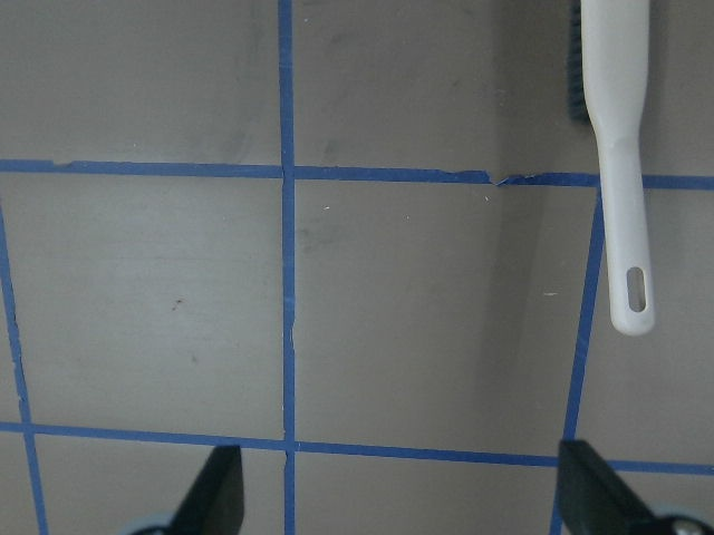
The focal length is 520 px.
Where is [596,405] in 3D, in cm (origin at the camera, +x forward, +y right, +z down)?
(42.8, 19.3, 11.7)

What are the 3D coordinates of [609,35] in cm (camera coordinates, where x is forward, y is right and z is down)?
(30.9, 14.8, -13.8)

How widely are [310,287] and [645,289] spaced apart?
0.24 m

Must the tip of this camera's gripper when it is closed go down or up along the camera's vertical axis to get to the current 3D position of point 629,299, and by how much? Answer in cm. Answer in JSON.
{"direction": "up", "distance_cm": 3.8}

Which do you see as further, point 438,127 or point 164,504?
point 164,504

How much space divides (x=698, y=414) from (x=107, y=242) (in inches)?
19.98

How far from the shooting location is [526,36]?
1.190 ft

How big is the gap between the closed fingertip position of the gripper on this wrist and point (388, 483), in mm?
331

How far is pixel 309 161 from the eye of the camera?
0.40 metres

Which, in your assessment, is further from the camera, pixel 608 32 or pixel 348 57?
pixel 348 57

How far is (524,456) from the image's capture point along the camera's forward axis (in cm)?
44.4

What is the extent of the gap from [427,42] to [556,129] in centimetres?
11.3

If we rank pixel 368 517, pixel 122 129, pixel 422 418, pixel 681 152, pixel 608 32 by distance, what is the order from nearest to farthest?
1. pixel 608 32
2. pixel 681 152
3. pixel 122 129
4. pixel 422 418
5. pixel 368 517

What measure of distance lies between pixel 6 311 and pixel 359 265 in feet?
1.03

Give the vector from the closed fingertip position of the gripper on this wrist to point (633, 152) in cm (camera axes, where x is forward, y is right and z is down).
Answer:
(15.7, 15.5, -12.9)

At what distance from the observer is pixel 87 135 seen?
1.326 ft

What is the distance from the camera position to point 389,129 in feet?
1.27

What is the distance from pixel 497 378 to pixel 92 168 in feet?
1.21

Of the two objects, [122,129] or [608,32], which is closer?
[608,32]

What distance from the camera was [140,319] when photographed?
0.44 m

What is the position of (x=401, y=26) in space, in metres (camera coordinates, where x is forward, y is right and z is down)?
(0.368, 0.027, -0.170)

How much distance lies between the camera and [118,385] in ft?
1.50

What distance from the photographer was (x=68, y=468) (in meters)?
0.48

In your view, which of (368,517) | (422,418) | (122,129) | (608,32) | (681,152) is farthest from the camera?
(368,517)

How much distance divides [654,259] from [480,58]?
20.2 cm

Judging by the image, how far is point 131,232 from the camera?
42.1 cm

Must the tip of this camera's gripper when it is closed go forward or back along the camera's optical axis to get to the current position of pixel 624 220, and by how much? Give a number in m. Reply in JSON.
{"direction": "forward", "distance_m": 0.156}
